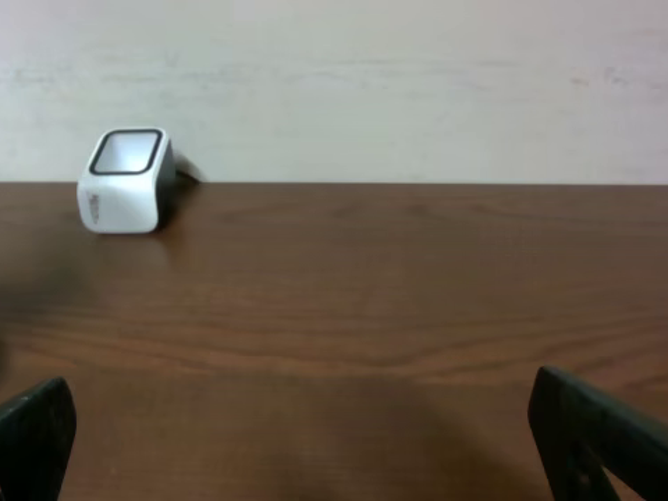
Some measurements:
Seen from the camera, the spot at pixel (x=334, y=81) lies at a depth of 538 mm.
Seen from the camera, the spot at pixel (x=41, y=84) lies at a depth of 542 mm.
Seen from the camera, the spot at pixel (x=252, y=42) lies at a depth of 517 mm.
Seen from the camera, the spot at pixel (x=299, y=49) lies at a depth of 521 mm.
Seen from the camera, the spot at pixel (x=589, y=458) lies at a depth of 84 mm.
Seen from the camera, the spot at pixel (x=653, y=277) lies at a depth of 429 mm.
